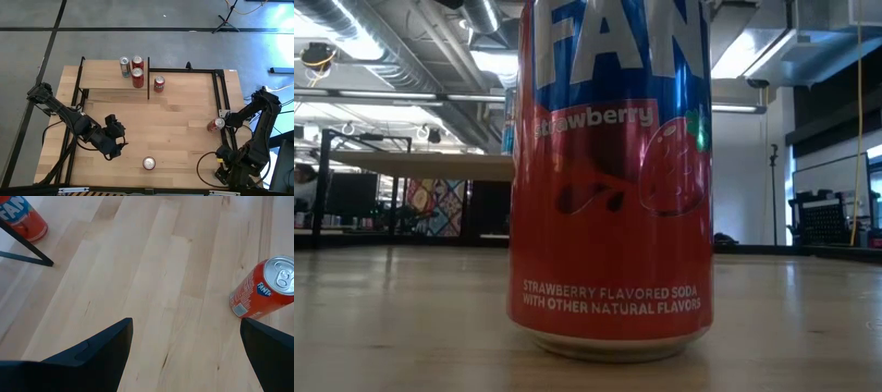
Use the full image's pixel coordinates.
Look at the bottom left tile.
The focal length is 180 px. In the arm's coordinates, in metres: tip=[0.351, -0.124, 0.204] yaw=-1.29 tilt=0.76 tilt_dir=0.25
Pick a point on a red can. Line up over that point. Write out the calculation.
Red can: pixel (269, 287)
Spot straight below the gripper: (171, 355)
Gap right in the image ≈ 0.115 m
Gap up in the image ≈ 0.068 m
Image right, in the arm's axes = (cos(yaw), sin(yaw)) = (cos(-1.29), sin(-1.29)) = (0.277, -0.961)
Image up, in the arm's axes = (-sin(yaw), cos(yaw)) = (0.961, 0.277)
Move = gap right × image right + gap up × image up = 0.115 × (0.277, -0.961) + 0.068 × (0.961, 0.277) = (0.097, -0.092) m
New position = tip + move = (0.351, -0.124) + (0.097, -0.092) = (0.448, -0.216) m
Distance to move = √(0.097² + (-0.092)²) = 0.134 m
Already lined up (within 0.02 m)? 0.134 ≥ 0.02, so no
